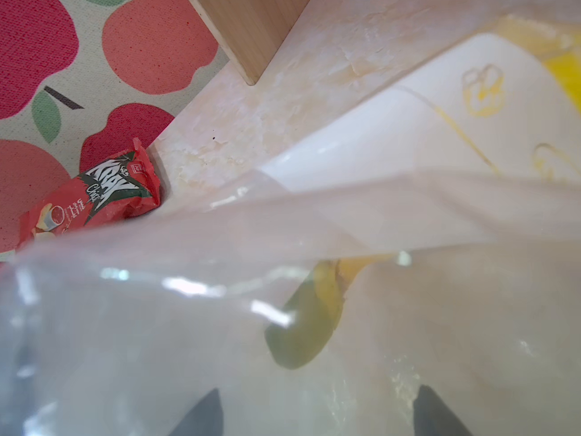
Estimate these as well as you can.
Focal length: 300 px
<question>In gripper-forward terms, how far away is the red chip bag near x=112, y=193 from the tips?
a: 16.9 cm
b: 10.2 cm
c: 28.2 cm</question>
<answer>c</answer>
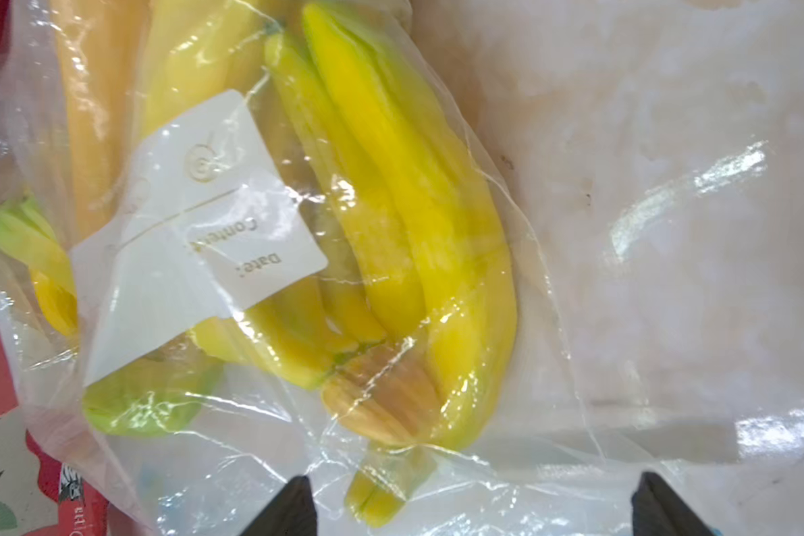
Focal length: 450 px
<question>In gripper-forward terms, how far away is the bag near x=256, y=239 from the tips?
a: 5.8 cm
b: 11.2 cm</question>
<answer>a</answer>
